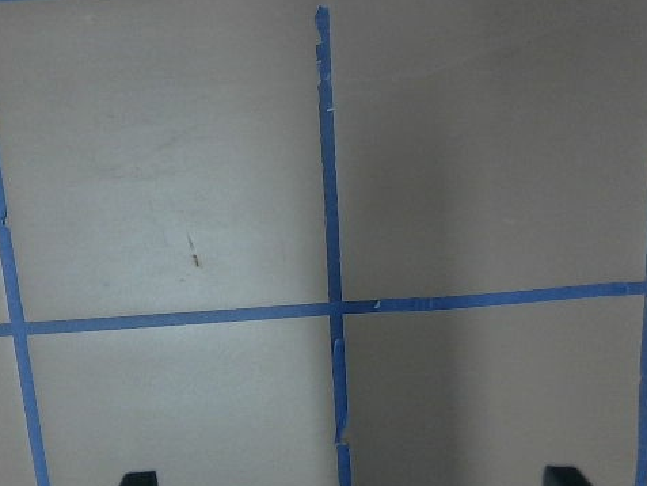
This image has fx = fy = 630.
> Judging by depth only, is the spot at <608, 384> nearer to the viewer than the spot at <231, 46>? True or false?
false
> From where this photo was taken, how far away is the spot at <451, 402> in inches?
19.7 inches.
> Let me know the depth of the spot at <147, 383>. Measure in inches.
Roughly 19.0 inches.
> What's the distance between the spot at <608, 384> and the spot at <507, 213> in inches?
Roughly 6.5 inches.
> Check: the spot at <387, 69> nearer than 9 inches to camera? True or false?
false
